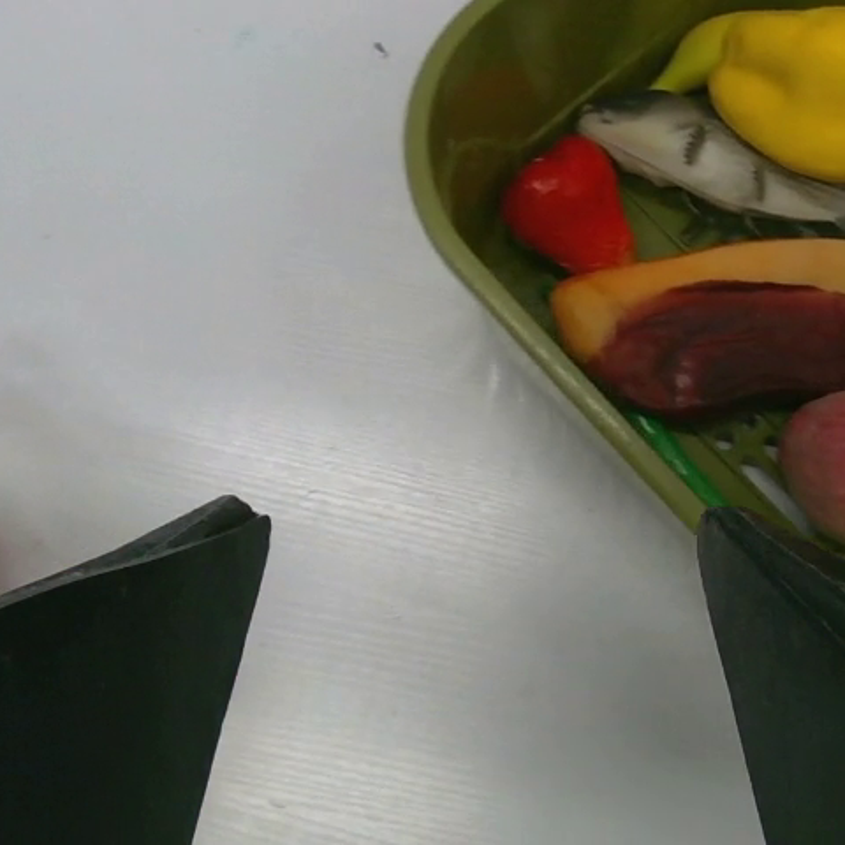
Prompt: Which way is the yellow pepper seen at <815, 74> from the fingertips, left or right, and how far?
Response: Right: 143 mm.

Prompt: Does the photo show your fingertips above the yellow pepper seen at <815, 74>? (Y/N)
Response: N.

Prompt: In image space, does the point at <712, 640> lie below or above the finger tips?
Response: Below.

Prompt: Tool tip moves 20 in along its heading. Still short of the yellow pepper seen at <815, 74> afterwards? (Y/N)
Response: N.

